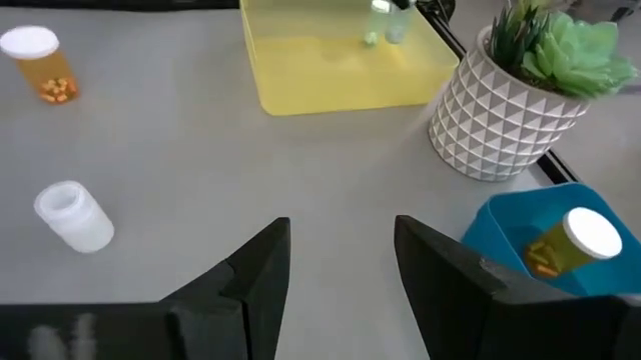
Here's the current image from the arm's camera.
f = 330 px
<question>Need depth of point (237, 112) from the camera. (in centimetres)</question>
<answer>38.6</answer>
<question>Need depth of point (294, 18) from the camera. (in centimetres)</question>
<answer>47.5</answer>
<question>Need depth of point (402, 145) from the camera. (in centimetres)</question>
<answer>39.4</answer>
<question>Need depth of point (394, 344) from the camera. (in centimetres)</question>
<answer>25.9</answer>
